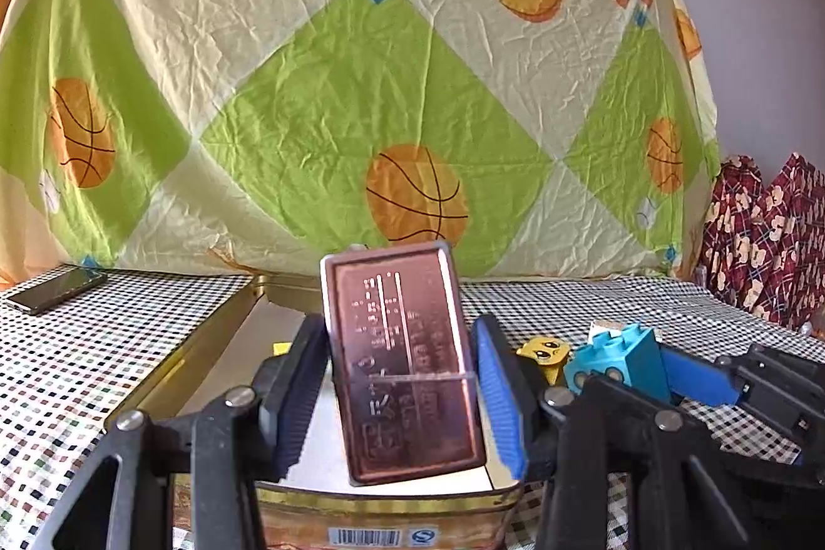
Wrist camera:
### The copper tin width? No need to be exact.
40mm.

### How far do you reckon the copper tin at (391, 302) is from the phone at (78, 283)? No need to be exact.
489mm.

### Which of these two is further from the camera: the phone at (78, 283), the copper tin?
The phone.

